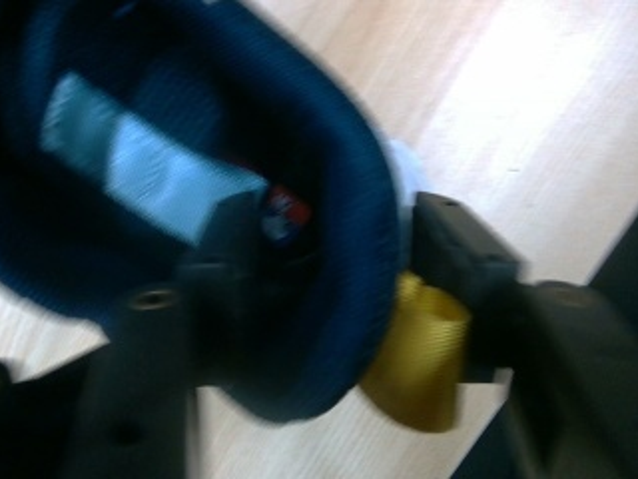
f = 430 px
### Estimate the real-world distance between pixel [276, 396] and the dark blue shoe at [34, 230]. [meters] No need to be exact. Number only.
0.09

### How much larger is the depth of pixel [509, 46] than that of the dark blue shoe at [34, 230] in meters? No need to be exact. Number only.
0.03

### Quick check: how far is pixel [46, 360] from pixel [575, 76] in meters? No need to be exact. Number only.
0.23

### Tell me which of pixel [321, 364] and pixel [575, 76] is more distant from the lens.
pixel [575, 76]

